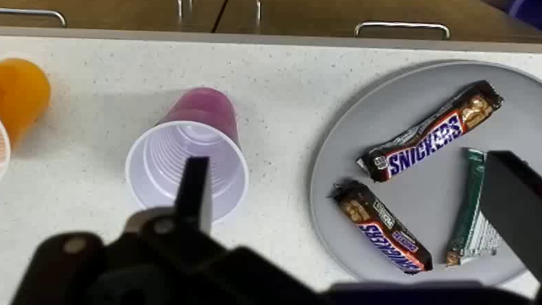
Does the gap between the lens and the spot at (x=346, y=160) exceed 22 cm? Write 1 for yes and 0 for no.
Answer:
1
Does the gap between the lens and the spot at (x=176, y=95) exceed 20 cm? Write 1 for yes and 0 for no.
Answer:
1
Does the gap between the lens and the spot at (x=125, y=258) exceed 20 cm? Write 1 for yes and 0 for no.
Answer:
0
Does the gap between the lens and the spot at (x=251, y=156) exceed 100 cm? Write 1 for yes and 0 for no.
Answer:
0
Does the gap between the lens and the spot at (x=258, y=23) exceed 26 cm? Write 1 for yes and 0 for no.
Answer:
1
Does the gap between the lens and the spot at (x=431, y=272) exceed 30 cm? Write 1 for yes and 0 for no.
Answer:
1
